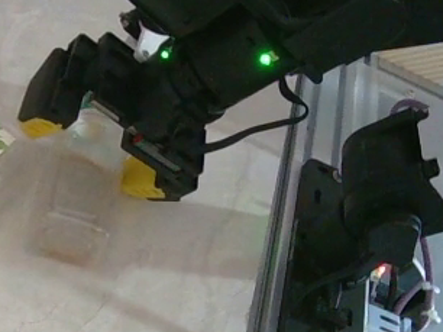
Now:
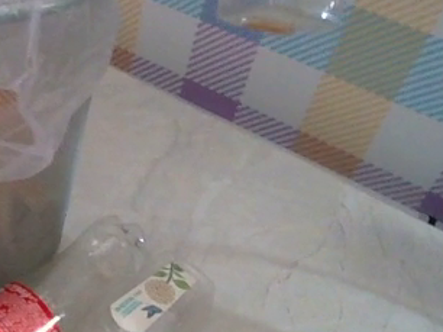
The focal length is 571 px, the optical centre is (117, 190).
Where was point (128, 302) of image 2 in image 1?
out of view
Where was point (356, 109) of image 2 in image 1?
out of view
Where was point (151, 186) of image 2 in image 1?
out of view
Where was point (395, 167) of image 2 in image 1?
out of view
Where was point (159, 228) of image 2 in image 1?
out of view
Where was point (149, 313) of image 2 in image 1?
out of view
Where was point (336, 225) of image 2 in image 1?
hidden
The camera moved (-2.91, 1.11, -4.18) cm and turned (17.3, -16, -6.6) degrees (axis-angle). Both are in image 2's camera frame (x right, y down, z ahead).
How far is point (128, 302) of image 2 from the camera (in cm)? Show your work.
Same point in image 1: out of view, so can't triangulate
Estimated depth ≈ 42.6 cm
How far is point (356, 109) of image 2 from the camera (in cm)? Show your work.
Same point in image 1: out of view, so can't triangulate
Estimated depth ≈ 69.7 cm
